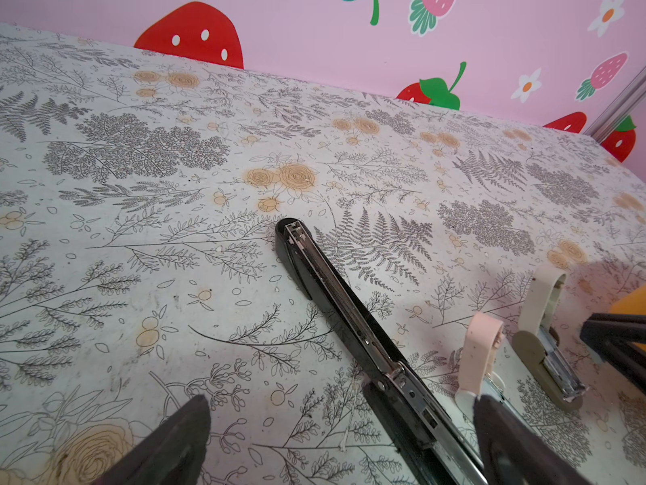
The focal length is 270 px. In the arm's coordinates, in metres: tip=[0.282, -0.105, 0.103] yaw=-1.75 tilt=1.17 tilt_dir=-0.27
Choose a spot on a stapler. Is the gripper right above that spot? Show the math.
Stapler: at (537, 340)
Going straight down, the gripper lands at: (306, 449)
Offset right in the picture: about 0.184 m
Offset up in the picture: about 0.071 m
Picture right, in the arm's axes = (cos(yaw), sin(yaw)) = (cos(-1.75), sin(-1.75)) = (-0.178, -0.984)
Picture up, in the arm's axes = (-sin(yaw), cos(yaw)) = (0.984, -0.178)
Move = offset right * picture right + offset up * picture up = 0.184 * (-0.178, -0.984) + 0.071 * (0.984, -0.178) = (0.037, -0.194) m
Goal = tip + move = (0.282, -0.105) + (0.037, -0.194) = (0.319, -0.299) m
Distance to move = sqrt(0.037^2 + (-0.194)^2) = 0.197 m
Lined up (within 0.02 m)? 0.197 >= 0.02, so no
